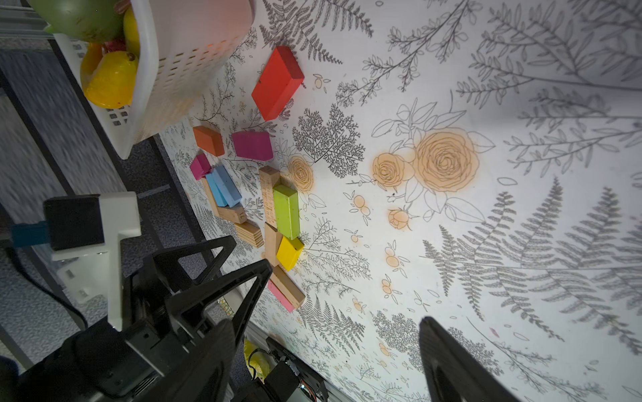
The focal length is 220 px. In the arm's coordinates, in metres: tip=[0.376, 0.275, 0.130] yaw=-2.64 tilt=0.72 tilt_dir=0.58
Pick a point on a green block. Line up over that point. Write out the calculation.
Green block: at (286, 197)
Spot straight below the gripper: (426, 212)
Error right in the image ≈ -0.147 m
Error up in the image ≈ -0.033 m (measured parallel to the ground, though from here the point appears above the landing spot)
Image right, in the arm's axes = (cos(yaw), sin(yaw)) = (cos(-2.64), sin(-2.64)) = (-0.877, -0.481)
Image up, in the arm's axes = (-sin(yaw), cos(yaw)) = (0.481, -0.877)
Move = error right × image right + error up × image up = -0.147 × (-0.877, -0.481) + (-0.033) × (0.481, -0.877) = (0.113, 0.100) m
New position = tip + move = (0.376, 0.275) + (0.113, 0.100) = (0.489, 0.375) m
Distance to move = √(0.113² + 0.100²) = 0.151 m
Already lined up (within 0.02 m)? 0.151 ≥ 0.02, so no
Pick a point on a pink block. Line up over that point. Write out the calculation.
Pink block: at (252, 145)
Spot straight below the gripper: (426, 212)
Error right in the image ≈ -0.199 m
Error up in the image ≈ 0.014 m
Image right, in the arm's axes = (cos(yaw), sin(yaw)) = (cos(-2.64), sin(-2.64)) = (-0.877, -0.481)
Image up, in the arm's axes = (-sin(yaw), cos(yaw)) = (0.481, -0.877)
Move = error right × image right + error up × image up = -0.199 × (-0.877, -0.481) + 0.014 × (0.481, -0.877) = (0.181, 0.083) m
New position = tip + move = (0.376, 0.275) + (0.181, 0.083) = (0.557, 0.358) m
Distance to move = √(0.181² + 0.083²) = 0.199 m
Already lined up (within 0.02 m)? 0.199 ≥ 0.02, so no
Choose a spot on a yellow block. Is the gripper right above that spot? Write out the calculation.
Yellow block: at (291, 247)
Spot straight below the gripper: (426, 212)
Error right in the image ≈ -0.149 m
Error up in the image ≈ -0.105 m
Image right, in the arm's axes = (cos(yaw), sin(yaw)) = (cos(-2.64), sin(-2.64)) = (-0.877, -0.481)
Image up, in the arm's axes = (-sin(yaw), cos(yaw)) = (0.481, -0.877)
Move = error right × image right + error up × image up = -0.149 × (-0.877, -0.481) + (-0.105) × (0.481, -0.877) = (0.080, 0.164) m
New position = tip + move = (0.376, 0.275) + (0.080, 0.164) = (0.456, 0.439) m
Distance to move = √(0.080² + 0.164²) = 0.182 m
Lined up (within 0.02 m)? 0.182 ≥ 0.02, so no
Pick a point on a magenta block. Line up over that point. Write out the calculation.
Magenta block: at (199, 166)
Spot straight below the gripper: (426, 212)
Error right in the image ≈ -0.383 m
Error up in the image ≈ -0.056 m (measured parallel to the ground, though from here the point appears above the landing spot)
Image right, in the arm's axes = (cos(yaw), sin(yaw)) = (cos(-2.64), sin(-2.64)) = (-0.877, -0.481)
Image up, in the arm's axes = (-sin(yaw), cos(yaw)) = (0.481, -0.877)
Move = error right × image right + error up × image up = -0.383 × (-0.877, -0.481) + (-0.056) × (0.481, -0.877) = (0.309, 0.233) m
New position = tip + move = (0.376, 0.275) + (0.309, 0.233) = (0.685, 0.508) m
Distance to move = √(0.309² + 0.233²) = 0.387 m
Already lined up (within 0.02 m)? 0.387 ≥ 0.02, so no
